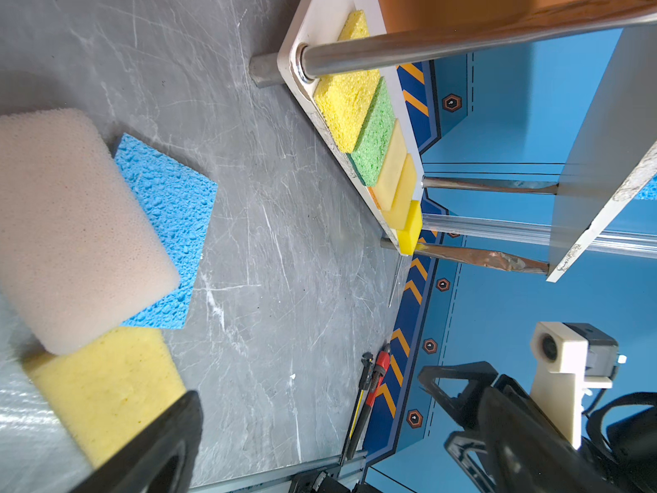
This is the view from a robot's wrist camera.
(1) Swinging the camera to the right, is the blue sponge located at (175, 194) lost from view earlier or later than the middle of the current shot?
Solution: earlier
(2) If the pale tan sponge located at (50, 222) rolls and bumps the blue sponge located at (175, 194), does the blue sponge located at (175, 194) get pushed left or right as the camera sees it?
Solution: right
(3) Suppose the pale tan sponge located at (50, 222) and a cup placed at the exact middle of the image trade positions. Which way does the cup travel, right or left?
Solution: left
